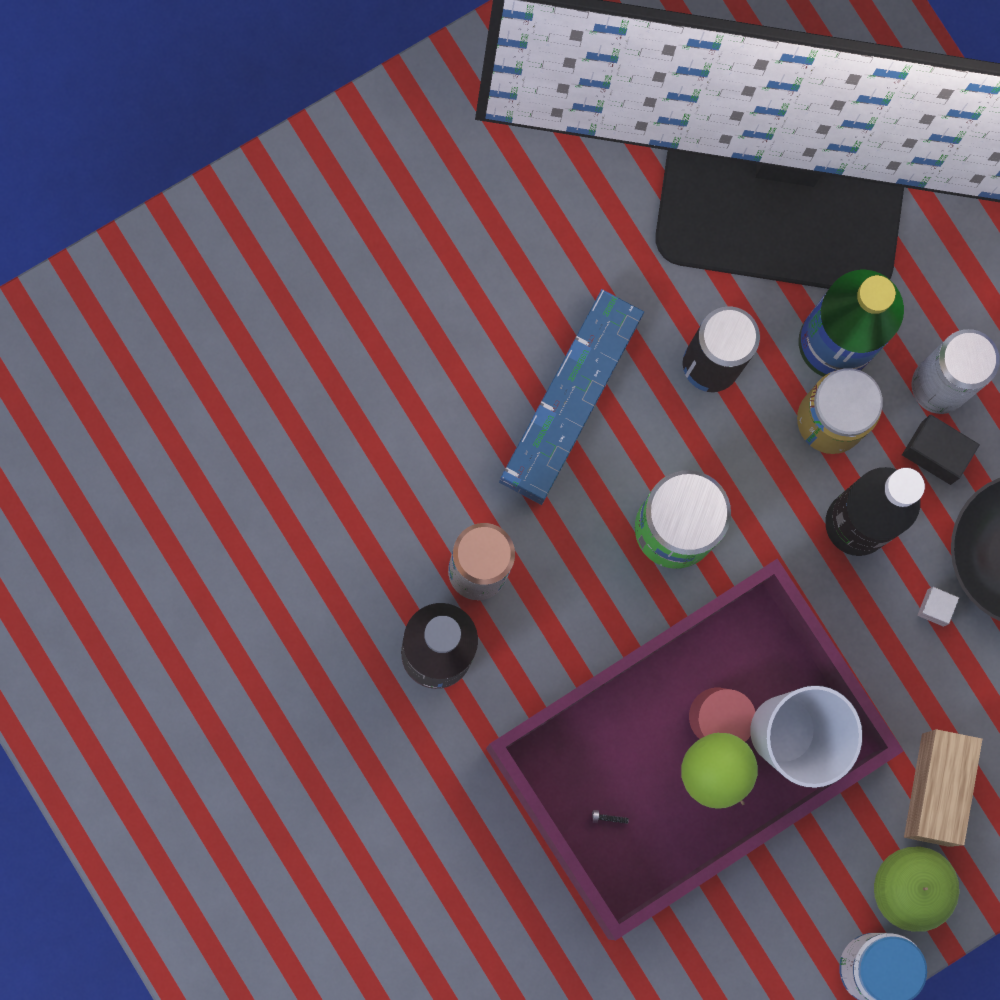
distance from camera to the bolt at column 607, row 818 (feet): 8.3
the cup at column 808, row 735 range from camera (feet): 8.3
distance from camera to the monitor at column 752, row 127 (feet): 8.0
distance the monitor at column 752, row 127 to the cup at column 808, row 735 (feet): 1.7
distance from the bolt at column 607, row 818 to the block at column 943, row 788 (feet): 1.0
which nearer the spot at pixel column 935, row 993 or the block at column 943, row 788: block at column 943, row 788
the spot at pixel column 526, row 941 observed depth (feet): 8.3
